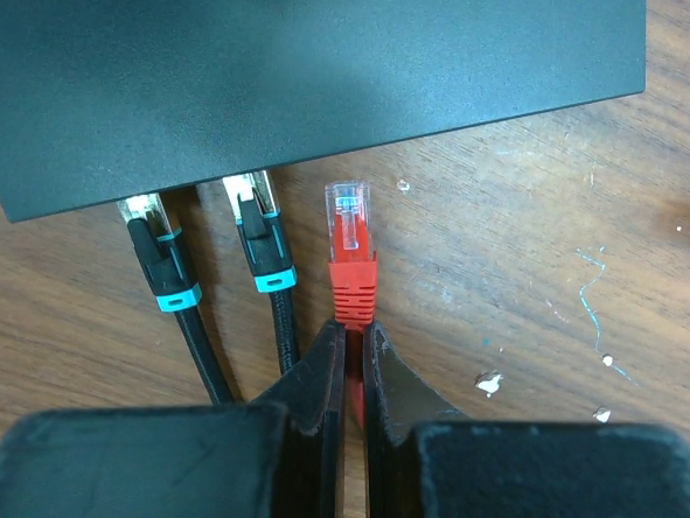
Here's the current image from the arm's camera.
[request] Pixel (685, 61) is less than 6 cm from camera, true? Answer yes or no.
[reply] No.
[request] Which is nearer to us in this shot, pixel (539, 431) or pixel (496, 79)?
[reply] Pixel (539, 431).
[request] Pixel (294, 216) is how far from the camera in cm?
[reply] Roughly 14.0 cm.
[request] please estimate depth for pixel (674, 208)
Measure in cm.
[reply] Roughly 14.2 cm.
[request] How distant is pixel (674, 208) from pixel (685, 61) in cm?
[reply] Roughly 4.3 cm.
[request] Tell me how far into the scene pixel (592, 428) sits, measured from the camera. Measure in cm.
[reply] Roughly 3.2 cm.
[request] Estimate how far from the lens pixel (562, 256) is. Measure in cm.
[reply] Roughly 14.6 cm.
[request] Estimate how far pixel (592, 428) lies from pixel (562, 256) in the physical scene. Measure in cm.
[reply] Roughly 12.5 cm.
